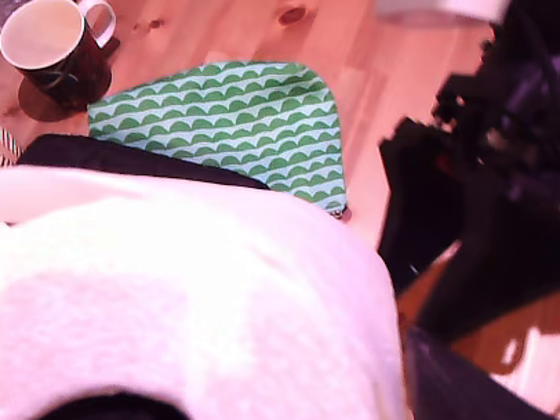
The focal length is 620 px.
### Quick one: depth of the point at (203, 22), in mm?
659mm

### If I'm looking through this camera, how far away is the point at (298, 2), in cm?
65.3cm

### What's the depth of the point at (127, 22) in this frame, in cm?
67.4cm

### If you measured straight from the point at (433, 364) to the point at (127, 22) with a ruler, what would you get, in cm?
63.7cm

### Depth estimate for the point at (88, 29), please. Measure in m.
0.589m

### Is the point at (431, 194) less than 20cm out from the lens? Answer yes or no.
no

